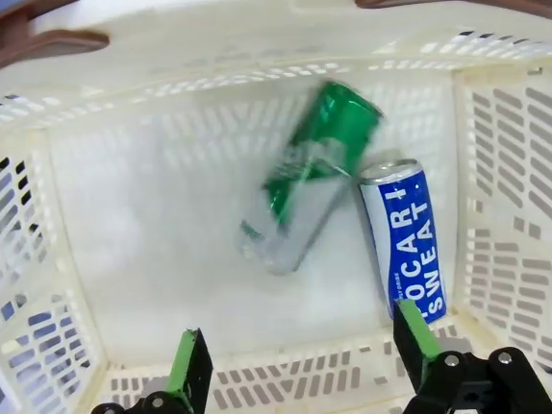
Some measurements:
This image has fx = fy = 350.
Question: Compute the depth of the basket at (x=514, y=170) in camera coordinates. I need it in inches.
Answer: I'd say 7.9in.

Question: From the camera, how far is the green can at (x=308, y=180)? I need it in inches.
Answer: 9.3in or so.

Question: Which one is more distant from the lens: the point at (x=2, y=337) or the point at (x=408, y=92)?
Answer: The farther one is the point at (x=408, y=92).

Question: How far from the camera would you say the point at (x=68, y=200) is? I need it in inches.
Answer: It's 10.3in away.

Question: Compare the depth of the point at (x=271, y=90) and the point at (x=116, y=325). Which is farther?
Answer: The point at (x=116, y=325), I'd say.

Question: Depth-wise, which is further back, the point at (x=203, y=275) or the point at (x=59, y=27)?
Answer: The point at (x=203, y=275), I'd say.

